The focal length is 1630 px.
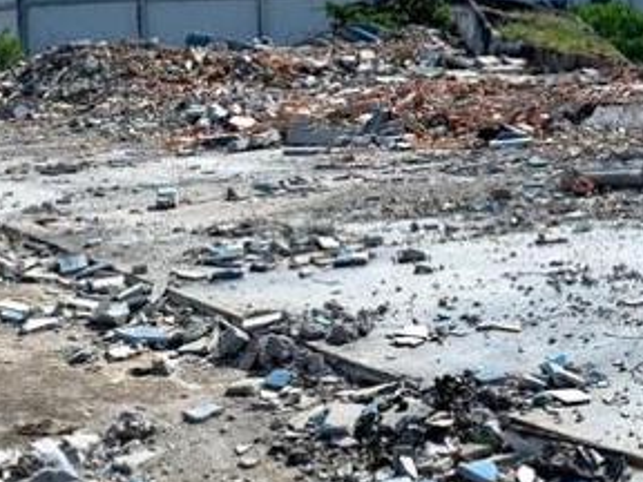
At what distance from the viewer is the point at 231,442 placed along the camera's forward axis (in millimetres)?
5660

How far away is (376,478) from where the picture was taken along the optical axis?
16.9 ft

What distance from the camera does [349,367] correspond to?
6.27m

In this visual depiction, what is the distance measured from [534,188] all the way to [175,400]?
535 centimetres

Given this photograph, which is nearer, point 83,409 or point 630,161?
point 83,409

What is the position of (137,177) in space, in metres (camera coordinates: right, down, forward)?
(-1.60, -0.57, 15.05)

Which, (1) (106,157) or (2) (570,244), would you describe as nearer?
(2) (570,244)

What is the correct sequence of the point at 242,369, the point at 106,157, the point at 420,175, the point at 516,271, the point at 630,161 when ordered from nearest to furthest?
the point at 242,369, the point at 516,271, the point at 630,161, the point at 420,175, the point at 106,157

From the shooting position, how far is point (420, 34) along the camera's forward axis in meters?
30.1

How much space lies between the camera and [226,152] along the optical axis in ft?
55.4

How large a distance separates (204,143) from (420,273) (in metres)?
9.98

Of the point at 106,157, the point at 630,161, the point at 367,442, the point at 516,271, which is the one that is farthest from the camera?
the point at 106,157

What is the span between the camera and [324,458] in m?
5.40

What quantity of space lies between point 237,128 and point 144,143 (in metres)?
1.08

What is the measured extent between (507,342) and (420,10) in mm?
27028

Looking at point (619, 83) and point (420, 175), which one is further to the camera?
point (619, 83)

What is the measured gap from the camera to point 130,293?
321 inches

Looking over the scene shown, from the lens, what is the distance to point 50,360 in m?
7.05

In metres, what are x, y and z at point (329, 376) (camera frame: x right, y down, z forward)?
(0.04, 0.51, 6.26)

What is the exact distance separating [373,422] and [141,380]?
138cm

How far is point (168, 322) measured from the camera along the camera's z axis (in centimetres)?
749

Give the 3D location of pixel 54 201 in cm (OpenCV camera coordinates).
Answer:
(-203, -30, 1327)

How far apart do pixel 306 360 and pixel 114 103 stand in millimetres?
17788
